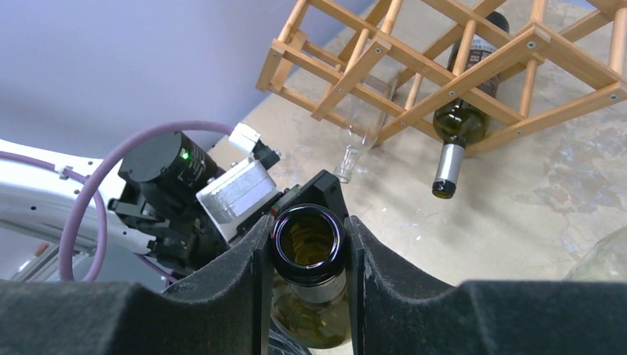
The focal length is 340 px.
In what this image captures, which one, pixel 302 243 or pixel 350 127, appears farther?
pixel 350 127

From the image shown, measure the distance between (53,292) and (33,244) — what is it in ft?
3.547

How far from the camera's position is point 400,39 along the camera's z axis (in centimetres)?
70.5

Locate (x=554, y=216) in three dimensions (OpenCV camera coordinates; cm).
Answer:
(31.7, 5.1, 43.8)

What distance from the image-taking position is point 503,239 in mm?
449

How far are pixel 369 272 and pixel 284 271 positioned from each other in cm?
4.7

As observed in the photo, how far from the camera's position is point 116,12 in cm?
57.9

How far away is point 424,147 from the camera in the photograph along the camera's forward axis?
563 mm

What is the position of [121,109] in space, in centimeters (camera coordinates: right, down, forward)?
(-38.5, -13.5, 67.6)

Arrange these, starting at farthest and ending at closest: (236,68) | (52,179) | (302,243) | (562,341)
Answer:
(236,68)
(52,179)
(302,243)
(562,341)

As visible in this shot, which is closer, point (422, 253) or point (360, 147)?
point (422, 253)

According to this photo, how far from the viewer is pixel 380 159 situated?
1.932ft

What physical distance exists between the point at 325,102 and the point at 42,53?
473 mm

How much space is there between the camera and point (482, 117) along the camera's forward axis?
442 mm

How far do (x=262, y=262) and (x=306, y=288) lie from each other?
35 mm

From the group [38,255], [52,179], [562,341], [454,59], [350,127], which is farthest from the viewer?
[38,255]

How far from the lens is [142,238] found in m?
0.481

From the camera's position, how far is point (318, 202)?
29.6 centimetres

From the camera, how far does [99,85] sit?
24.71 inches

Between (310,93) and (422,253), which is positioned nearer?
(422,253)

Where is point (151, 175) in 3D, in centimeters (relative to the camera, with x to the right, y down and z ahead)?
(-12.8, -0.1, 26.5)

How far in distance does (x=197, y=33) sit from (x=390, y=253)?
699mm

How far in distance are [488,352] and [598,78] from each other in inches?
15.92
